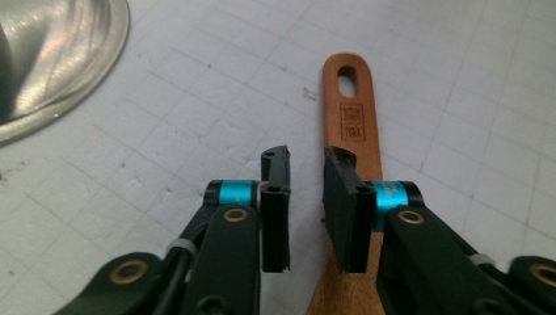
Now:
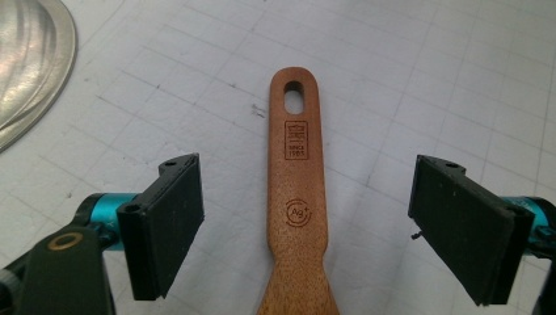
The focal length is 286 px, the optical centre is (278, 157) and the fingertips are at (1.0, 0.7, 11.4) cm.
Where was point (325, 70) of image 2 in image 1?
[375, 58]
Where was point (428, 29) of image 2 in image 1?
[476, 25]
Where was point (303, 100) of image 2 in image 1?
[356, 85]
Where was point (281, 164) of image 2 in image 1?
[338, 144]
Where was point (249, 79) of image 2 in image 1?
[300, 63]
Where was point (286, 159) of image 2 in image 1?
[343, 139]
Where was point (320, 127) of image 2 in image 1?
[375, 112]
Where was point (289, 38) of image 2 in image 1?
[338, 27]
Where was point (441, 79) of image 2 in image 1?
[491, 73]
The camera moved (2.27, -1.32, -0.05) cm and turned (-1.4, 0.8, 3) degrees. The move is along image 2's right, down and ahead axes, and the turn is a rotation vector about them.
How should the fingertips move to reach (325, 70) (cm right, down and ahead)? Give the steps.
Match in image 1: (375, 58)
Lens distortion: small
Corrected for the turn = (375, 58) rotated by (1.4, -0.8, -3) degrees = (366, 46)
Shift in x = 366 − 325 = 41 px
Pixels from centre = 366 − 278 = 88 px
Depth = (focal length × move right − pixels from centre × move ahead) / shift = (286 × 2.27 − 88 × (-0.05)) / 41 = (649.22 − (-4.4)) / 41 = 653.62 / 41 = 15.9 cm
Right of the camera = (x − centre x) × depth / focal length = (325 − 278) × 15.9 / 286 = 2.6 cm
Down from the camera = (y − centre y) × depth / focal length = (70 − 157) × 15.9 / 286 = -4.8 cm
From the fingertips = (right, down, depth) − fingertips = (2.6, -4.8, 15.9) − (1.0, 0.7, 11.4) = (1.6, -5.5, 4.5) cm
If I closed now, would that point be between the fingertips? no
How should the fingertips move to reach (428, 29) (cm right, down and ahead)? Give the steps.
Match in image 1: (476, 25)
Lens distortion: small
Corrected for the turn = (476, 25) rotated by (1.4, -0.8, -3) degrees = (465, 8)
Shift in x = 465 − 428 = 37 px
Pixels from centre = 465 − 278 = 187 px
Depth = (focal length × move right − pixels from centre × move ahead) / shift = (286 × 2.27 − 187 × (-0.05)) / 37 = (649.22 − (-9.35)) / 37 = 658.57 / 37 = 17.8 cm
Right of the camera = (x − centre x) × depth / focal length = (428 − 278) × 17.8 / 286 = 9.3 cm
Down from the camera = (y − centre y) × depth / focal length = (29 − 157) × 17.8 / 286 = -8.0 cm
From the fingertips = (right, down, depth) − fingertips = (9.3, -8.0, 17.8) − (1.0, 0.7, 11.4) = (8.3, -8.7, 6.4) cm
If I closed now, would that point be between the fingertips? no
